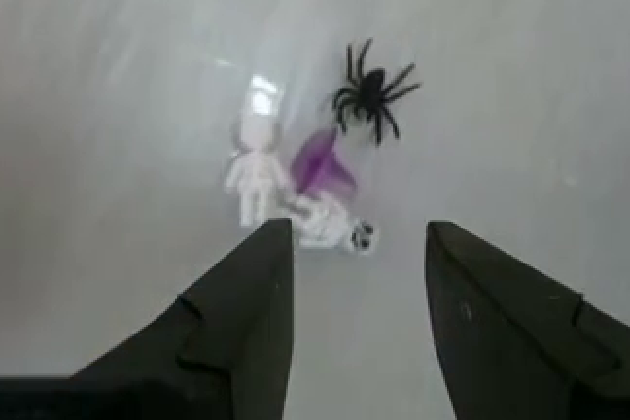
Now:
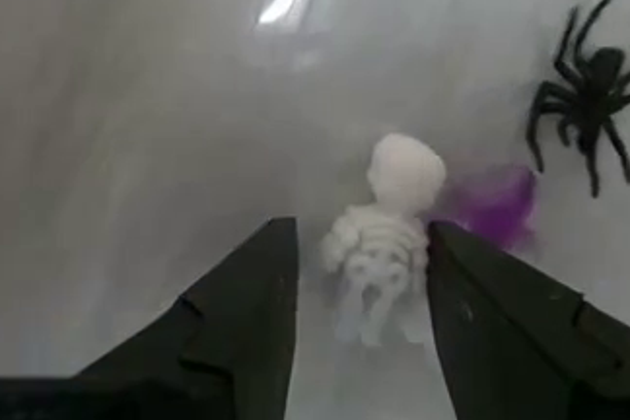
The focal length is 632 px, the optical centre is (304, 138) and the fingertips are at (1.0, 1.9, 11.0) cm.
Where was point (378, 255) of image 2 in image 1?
[252, 175]
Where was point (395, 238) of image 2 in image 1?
[261, 165]
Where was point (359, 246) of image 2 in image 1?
[242, 174]
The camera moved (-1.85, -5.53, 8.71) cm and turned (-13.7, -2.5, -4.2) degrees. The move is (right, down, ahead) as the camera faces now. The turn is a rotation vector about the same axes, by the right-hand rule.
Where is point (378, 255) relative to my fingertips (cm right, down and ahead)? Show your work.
Same point in image 1: (252, 175)
Lens distortion: small
With the camera's turn undone = (252, 175) rotated by (13.7, 2.5, 4.2) degrees = (282, 20)
Disparity in y = 20 - 255 = -235 px
Pixels from centre = 20 - 138 = -118 px
Depth = (focal length * move down - pixels from centre * move ahead) / disparity = (632 * (-5.53) - (-118) * 8.71) / (-235) = (-3494.96 - (-1027.78)) / (-235) = -2467.18 / (-235) = 10.5 cm
Right of the camera = (x - centre x) * depth / focal length = (378 - 304) * 10.5 / 632 = 1.2 cm
Down from the camera = (y - centre y) * depth / focal length = (255 - 138) * 10.5 / 632 = 1.9 cm
Offset = (right, down, depth) - fingertips = (1.2, 1.9, 10.5) - (1.0, 1.9, 11.0) = (0.2, 0.0, -0.5) cm
Would the fingertips close on that exact spot? yes
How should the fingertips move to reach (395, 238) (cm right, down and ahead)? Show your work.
Same point in image 1: (261, 165)
Lens distortion: small
With the camera's turn undone = (261, 165) rotated by (13.7, 2.5, 4.2) degrees = (292, 10)
Disparity in y = 10 - 238 = -228 px
Pixels from centre = 10 - 138 = -128 px
Depth = (focal length * move down - pixels from centre * move ahead) / disparity = (632 * (-5.53) - (-128) * 8.71) / (-228) = (-3494.96 - (-1114.88)) / (-228) = -2380.08 / (-228) = 10.4 cm
Right of the camera = (x - centre x) * depth / focal length = (395 - 304) * 10.4 / 632 = 1.5 cm
Down from the camera = (y - centre y) * depth / focal length = (238 - 138) * 10.4 / 632 = 1.6 cm
Offset = (right, down, depth) - fingertips = (1.5, 1.6, 10.4) - (1.0, 1.9, 11.0) = (0.5, -0.3, -0.6) cm
Would the fingertips close on that exact spot? yes
